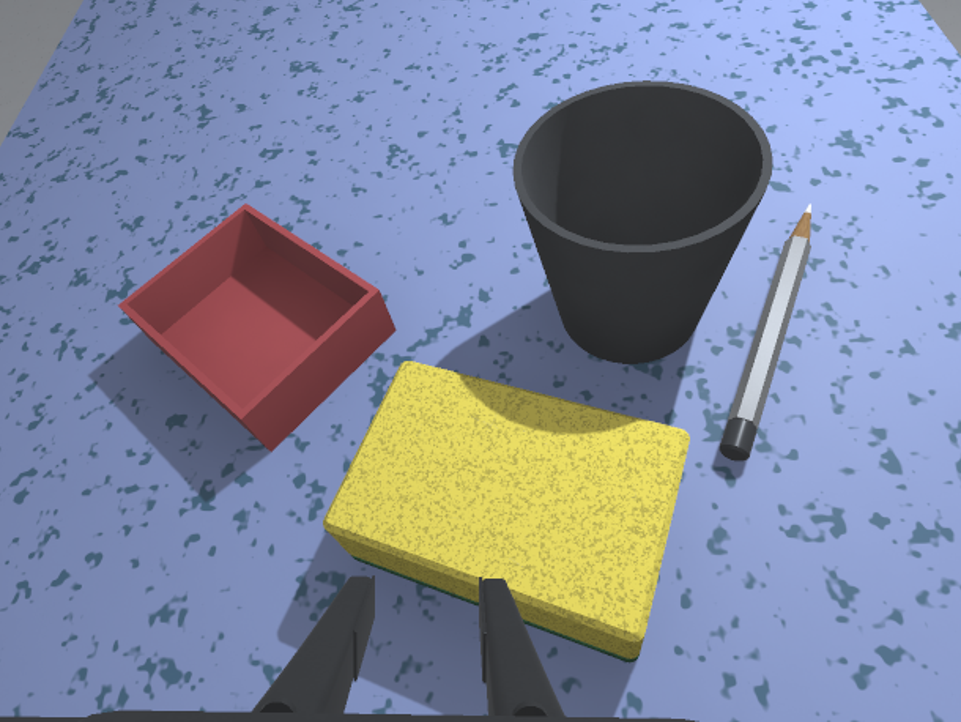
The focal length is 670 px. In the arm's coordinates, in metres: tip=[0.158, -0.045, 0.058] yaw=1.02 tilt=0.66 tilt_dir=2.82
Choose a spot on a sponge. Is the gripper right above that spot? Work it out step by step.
Sponge: pixel (515, 502)
Spot straight below the gripper: (480, 663)
Gap right in the image ≈ 0.018 m
Gap up in the image ≈ 0.042 m
Image right, in the arm's axes = (cos(yaw), sin(yaw)) = (cos(1.02), sin(1.02)) = (0.523, 0.852)
Image up, in the arm's axes = (-sin(yaw), cos(yaw)) = (-0.852, 0.523)
Move = gap right × image right + gap up × image up = 0.018 × (0.523, 0.852) + 0.042 × (-0.852, 0.523) = (-0.026, 0.037) m
New position = tip + move = (0.158, -0.045) + (-0.026, 0.037) = (0.132, -0.008) m
Distance to move = √((-0.026)² + 0.037²) = 0.045 m
Lined up (within 0.02 m)? 0.045 ≥ 0.02, so no
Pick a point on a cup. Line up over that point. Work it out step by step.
Cup: pixel (634, 196)
Spot straight below the gripper: (480, 663)
Gap right in the image ≈ 0.072 m
Gap up in the image ≈ 0.175 m
Image right, in the arm's axes = (cos(yaw), sin(yaw)) = (cos(1.02), sin(1.02)) = (0.523, 0.852)
Image up, in the arm's axes = (-sin(yaw), cos(yaw)) = (-0.852, 0.523)
Move = gap right × image right + gap up × image up = 0.072 × (0.523, 0.852) + 0.175 × (-0.852, 0.523) = (-0.111, 0.153) m
New position = tip + move = (0.158, -0.045) + (-0.111, 0.153) = (0.047, 0.108) m
Distance to move = √((-0.111)² + 0.153²) = 0.189 m
Lined up already (within 0.02 m)? 0.189 ≥ 0.02, so no
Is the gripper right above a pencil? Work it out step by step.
Pencil: pixel (766, 344)
Spot straight below the gripper: (480, 663)
Gap right in the image ≈ 0.116 m
Gap up in the image ≈ 0.111 m
Image right, in the arm's axes = (cos(yaw), sin(yaw)) = (cos(1.02), sin(1.02)) = (0.523, 0.852)
Image up, in the arm's axes = (-sin(yaw), cos(yaw)) = (-0.852, 0.523)
Move = gap right × image right + gap up × image up = 0.116 × (0.523, 0.852) + 0.111 × (-0.852, 0.523) = (-0.034, 0.157) m
New position = tip + move = (0.158, -0.045) + (-0.034, 0.157) = (0.124, 0.112) m
Distance to move = √((-0.034)² + 0.157²) = 0.161 m
Lined up (within 0.02 m)? 0.161 ≥ 0.02, so no
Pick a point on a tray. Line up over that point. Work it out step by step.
Tray: pixel (262, 322)
Spot straight below the gripper: (480, 663)
Gap right in the image ≈ -0.105 m
Gap up in the image ≈ 0.152 m
Image right, in the arm's axes = (cos(yaw), sin(yaw)) = (cos(1.02), sin(1.02)) = (0.523, 0.852)
Image up, in the arm's axes = (-sin(yaw), cos(yaw)) = (-0.852, 0.523)
Move = gap right × image right + gap up × image up = -0.105 × (0.523, 0.852) + 0.152 × (-0.852, 0.523) = (-0.184, -0.010) m
New position = tip + move = (0.158, -0.045) + (-0.184, -0.010) = (-0.026, -0.055) m
Distance to move = √((-0.184)² + (-0.010)²) = 0.184 m
Lined up already (within 0.02 m)? 0.184 ≥ 0.02, so no
